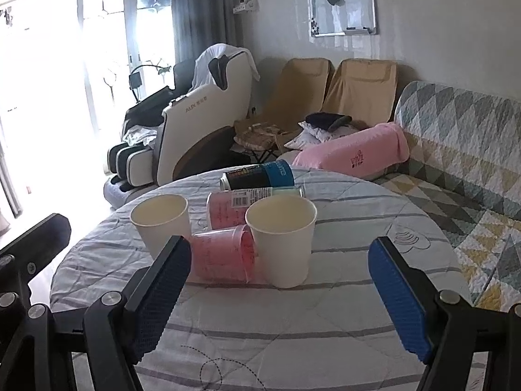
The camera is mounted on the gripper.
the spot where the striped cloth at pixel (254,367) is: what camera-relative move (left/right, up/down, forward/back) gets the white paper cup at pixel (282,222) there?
Left by 2.5 centimeters; down by 10.9 centimeters; back by 10.7 centimeters.
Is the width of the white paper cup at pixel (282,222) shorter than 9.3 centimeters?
Yes.
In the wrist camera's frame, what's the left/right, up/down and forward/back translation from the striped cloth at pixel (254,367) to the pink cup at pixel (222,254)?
Left by 3.6 centimeters; up by 8.0 centimeters; forward by 8.2 centimeters.
